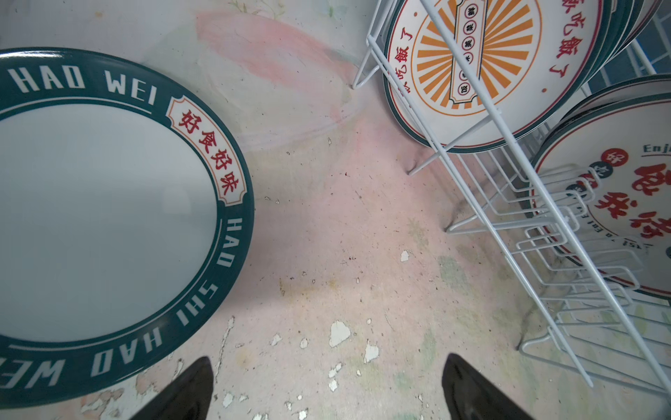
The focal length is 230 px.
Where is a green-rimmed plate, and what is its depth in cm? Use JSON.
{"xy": [127, 203], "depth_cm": 17.6}
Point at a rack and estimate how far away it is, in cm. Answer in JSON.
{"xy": [525, 207], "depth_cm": 33.1}
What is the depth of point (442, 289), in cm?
25.6
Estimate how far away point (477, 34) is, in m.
0.22
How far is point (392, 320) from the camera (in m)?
0.23
